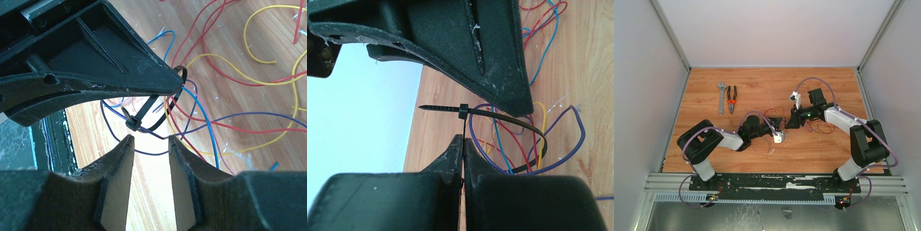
Is the point at (542, 38) out past 20 inches from the camera?
nope

In terms of depth, which comes first from the camera: the point at (574, 129) or the point at (448, 120)?
the point at (574, 129)

Need depth of the point at (399, 115) from the camera. (in inches)
about 23.5 inches

The point at (344, 158) — depth (inches)?
about 19.8 inches

